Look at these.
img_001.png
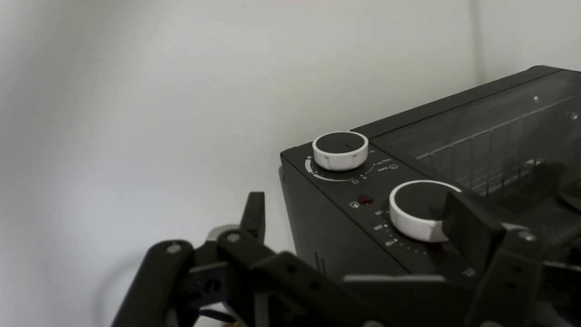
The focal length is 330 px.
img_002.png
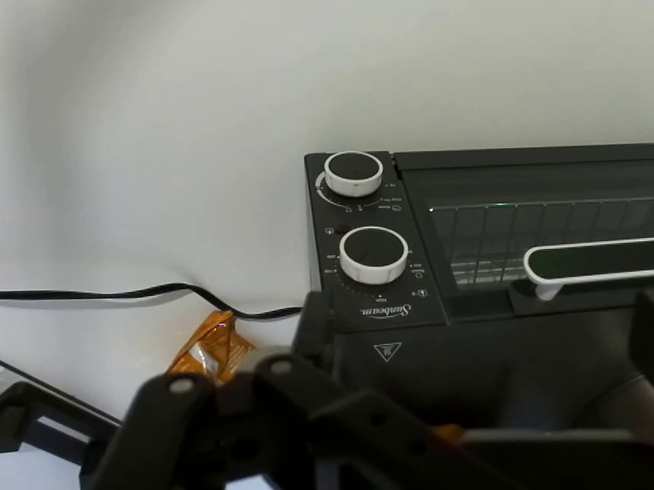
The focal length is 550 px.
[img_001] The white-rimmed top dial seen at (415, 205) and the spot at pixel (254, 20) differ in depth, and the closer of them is the white-rimmed top dial seen at (415, 205).
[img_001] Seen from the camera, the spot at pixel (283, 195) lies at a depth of 12.5 inches.
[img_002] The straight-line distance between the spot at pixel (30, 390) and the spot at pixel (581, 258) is 20.0 inches.
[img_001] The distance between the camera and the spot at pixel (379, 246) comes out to 7.1 inches.
